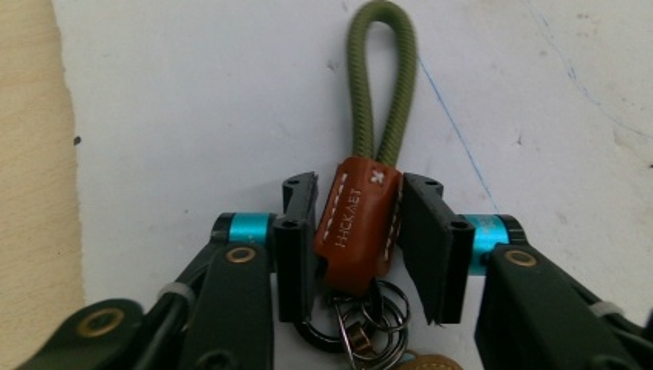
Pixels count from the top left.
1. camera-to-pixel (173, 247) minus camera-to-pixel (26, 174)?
-1.0 in
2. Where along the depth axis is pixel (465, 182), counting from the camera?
4.6 in
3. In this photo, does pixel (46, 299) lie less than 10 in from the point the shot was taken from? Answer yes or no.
yes
